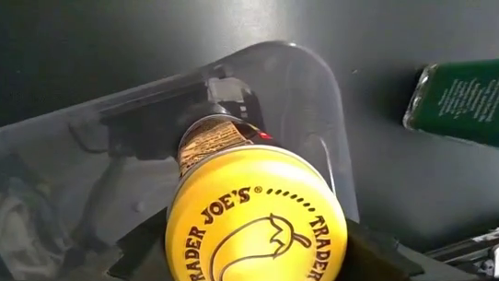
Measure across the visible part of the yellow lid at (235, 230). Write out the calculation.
True size ≈ 4.7 cm
Edge pixels: (169, 217), (344, 252)
Apparent size = √((344 − 169)² + (252 − 217)²) = 178 px
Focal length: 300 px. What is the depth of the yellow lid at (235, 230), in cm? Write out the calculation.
Distance from the camera = focal length × true size / apparent size = 300 × 4.7 / 178 = 7.9 cm
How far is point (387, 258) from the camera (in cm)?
6.5
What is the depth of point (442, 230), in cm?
22.8
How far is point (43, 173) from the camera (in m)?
0.174
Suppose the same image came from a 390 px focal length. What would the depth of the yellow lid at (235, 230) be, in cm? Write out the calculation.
Distance from the camera = focal length × true size / apparent size = 390 × 4.7 / 178 = 10.3 cm
